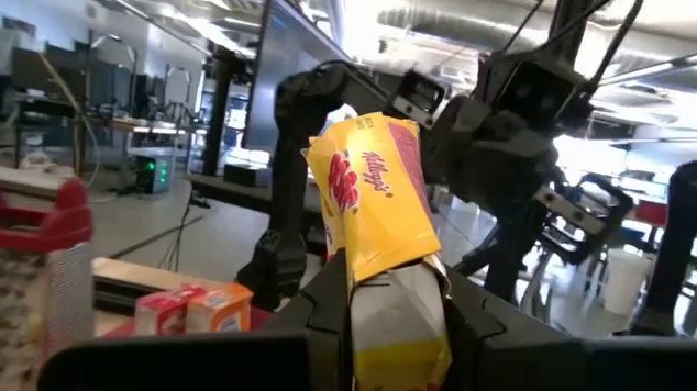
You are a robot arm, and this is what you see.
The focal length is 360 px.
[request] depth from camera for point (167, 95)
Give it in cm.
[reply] Estimated at 462.6 cm.
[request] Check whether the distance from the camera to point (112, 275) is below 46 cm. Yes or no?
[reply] no
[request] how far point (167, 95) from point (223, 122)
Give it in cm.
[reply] Looks like 413.0 cm.
